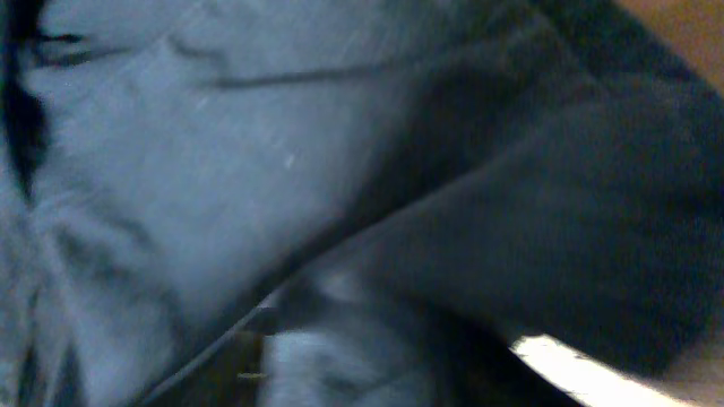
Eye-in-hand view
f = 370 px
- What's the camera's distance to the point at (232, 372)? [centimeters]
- around 6 centimeters
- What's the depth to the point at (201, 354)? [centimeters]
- around 17 centimeters
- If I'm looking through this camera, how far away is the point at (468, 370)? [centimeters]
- around 7 centimeters
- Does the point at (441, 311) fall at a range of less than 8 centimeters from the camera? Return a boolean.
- false
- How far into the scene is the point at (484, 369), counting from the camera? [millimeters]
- around 66 millimeters
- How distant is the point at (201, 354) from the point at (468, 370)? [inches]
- around 6 inches
